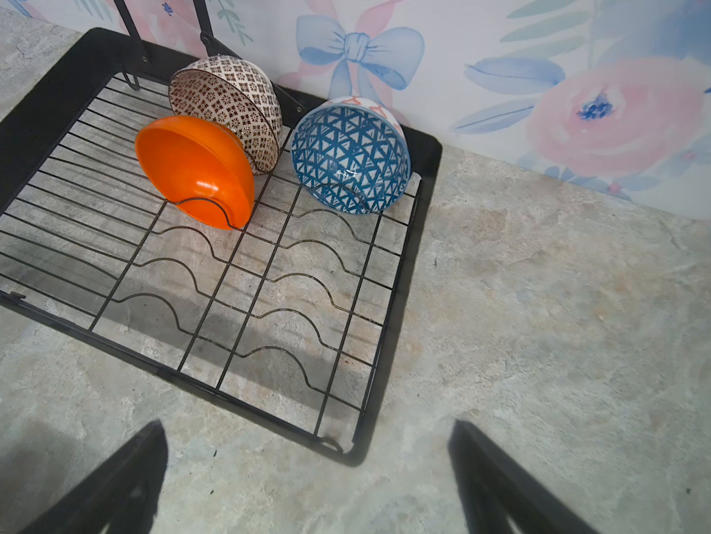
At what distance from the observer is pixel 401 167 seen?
0.290 metres

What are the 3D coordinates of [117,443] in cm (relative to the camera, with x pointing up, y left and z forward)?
(-14.4, 20.6, 23.0)

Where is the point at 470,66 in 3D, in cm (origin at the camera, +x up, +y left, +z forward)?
(19.3, -11.5, 33.1)

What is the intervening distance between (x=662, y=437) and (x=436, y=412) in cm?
20.9

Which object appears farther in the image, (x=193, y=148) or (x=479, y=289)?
(x=479, y=289)

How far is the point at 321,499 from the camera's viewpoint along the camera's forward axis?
250 millimetres

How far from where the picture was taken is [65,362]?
240 mm

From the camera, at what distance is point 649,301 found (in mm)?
375

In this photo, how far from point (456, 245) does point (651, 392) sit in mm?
219

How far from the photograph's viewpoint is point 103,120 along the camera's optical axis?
0.326 m

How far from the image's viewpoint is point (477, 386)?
0.307 m

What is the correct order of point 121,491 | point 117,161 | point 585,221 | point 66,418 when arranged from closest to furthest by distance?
point 121,491, point 66,418, point 117,161, point 585,221

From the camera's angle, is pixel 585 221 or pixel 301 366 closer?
pixel 301 366

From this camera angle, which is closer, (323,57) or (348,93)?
(323,57)

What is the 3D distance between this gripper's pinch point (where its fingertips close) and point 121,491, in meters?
0.050

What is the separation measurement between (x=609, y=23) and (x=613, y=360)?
0.933ft

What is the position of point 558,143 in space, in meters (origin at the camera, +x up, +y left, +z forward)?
(0.131, -0.225, 0.380)

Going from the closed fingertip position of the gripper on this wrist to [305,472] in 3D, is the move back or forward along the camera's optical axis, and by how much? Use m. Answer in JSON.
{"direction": "forward", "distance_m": 0.161}

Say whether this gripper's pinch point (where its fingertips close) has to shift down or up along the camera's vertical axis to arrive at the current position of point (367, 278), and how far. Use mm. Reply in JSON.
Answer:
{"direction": "up", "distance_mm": 40}

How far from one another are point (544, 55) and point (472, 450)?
35.2cm

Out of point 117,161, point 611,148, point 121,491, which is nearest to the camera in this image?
point 121,491

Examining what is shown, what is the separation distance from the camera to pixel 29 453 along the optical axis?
8.39 inches

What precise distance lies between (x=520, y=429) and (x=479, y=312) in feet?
0.338

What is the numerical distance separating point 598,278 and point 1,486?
60.0 cm

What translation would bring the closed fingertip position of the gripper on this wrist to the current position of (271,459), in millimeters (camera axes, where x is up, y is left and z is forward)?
(-107, 58, 158)

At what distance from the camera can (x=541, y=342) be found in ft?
1.099

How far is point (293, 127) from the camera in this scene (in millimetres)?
330
